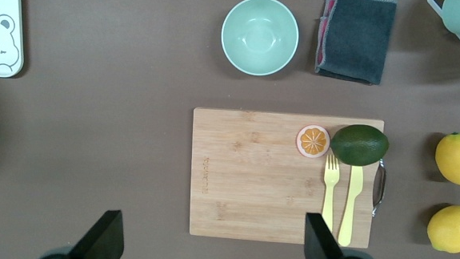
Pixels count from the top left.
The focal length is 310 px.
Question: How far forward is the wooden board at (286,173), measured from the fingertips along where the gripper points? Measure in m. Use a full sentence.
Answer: Moving straight along its axis, the tool tip reaches the level of the wooden board at (286,173) after 0.372m.

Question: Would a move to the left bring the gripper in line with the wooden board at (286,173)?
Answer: Nope.

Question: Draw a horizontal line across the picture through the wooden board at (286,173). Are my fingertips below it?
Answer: Yep.

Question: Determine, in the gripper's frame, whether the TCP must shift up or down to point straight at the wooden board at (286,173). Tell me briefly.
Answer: The gripper should go down.

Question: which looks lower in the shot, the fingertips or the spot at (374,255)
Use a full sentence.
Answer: The spot at (374,255) is lower in the shot.

